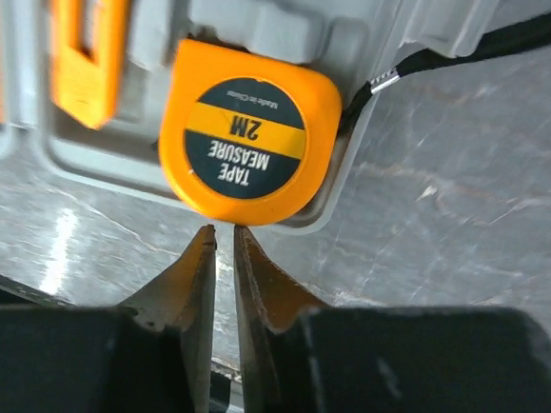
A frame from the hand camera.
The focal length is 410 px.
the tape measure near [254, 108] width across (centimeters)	5.4
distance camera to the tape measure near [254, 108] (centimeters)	12.9
